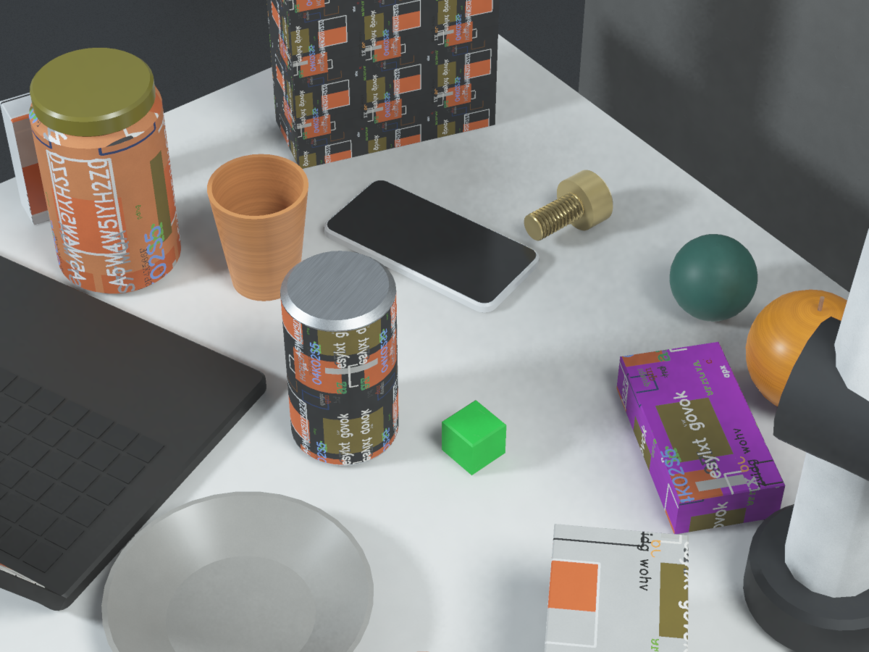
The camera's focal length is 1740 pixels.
Need the camera-distance difference: the spot at pixel (567, 196) minus the block near (473, 437). In metres, please.
Answer: 0.157 metres
How far away from the viewer does the ball near (713, 277) sit (metres)?
Answer: 1.104 metres
camera to the bolt near (573, 206) distance pls
In metres, please.
Answer: 1.189 metres
Camera distance of the spot at pixel (308, 261) (metres)?
Answer: 1.004 metres
If I'm looking through this camera, how far away is the can near (341, 356) (metres)?
Answer: 0.983 metres
Tell me how far it is between the block near (473, 437) and the ball near (713, 277). In metres, please.
Answer: 0.195 metres
